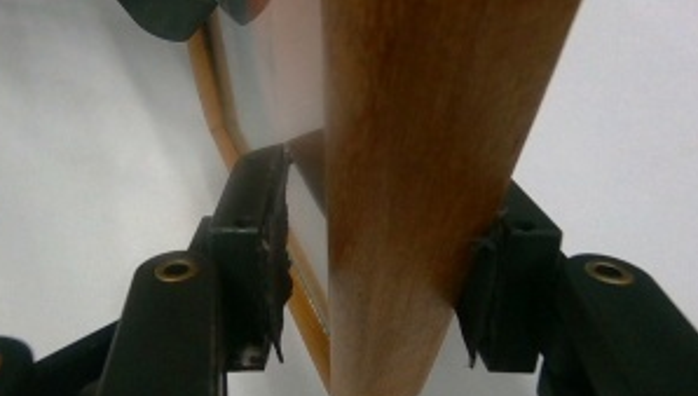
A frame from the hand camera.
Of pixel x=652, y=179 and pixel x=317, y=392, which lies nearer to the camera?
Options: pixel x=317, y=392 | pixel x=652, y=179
pixel x=317, y=392
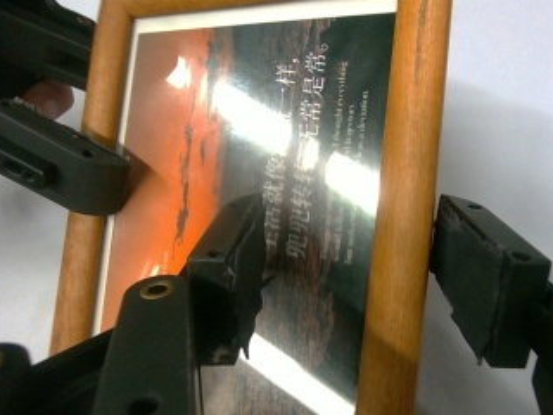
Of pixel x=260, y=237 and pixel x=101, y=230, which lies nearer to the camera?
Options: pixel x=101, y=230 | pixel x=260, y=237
pixel x=260, y=237
